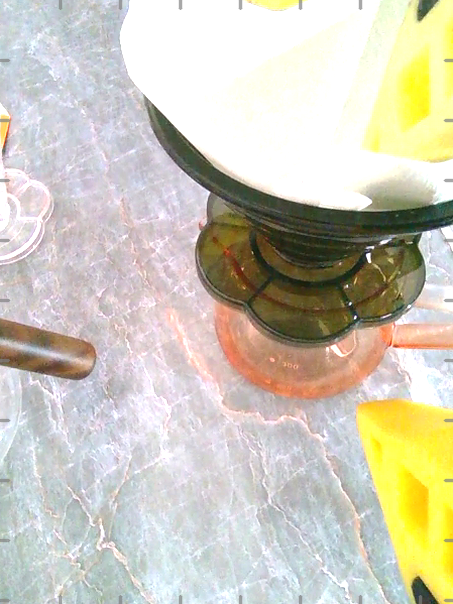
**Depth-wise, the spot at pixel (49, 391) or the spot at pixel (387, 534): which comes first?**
That would be the spot at pixel (387, 534).

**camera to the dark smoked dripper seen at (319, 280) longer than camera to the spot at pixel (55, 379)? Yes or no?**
no

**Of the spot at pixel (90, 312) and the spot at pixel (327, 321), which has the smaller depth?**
The spot at pixel (327, 321) is closer.

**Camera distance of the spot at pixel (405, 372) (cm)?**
The depth is 22.8 cm.

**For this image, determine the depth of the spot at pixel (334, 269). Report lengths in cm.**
15.7 cm, roughly.

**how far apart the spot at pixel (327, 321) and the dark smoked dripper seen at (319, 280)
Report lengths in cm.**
That's roughly 1.8 cm.

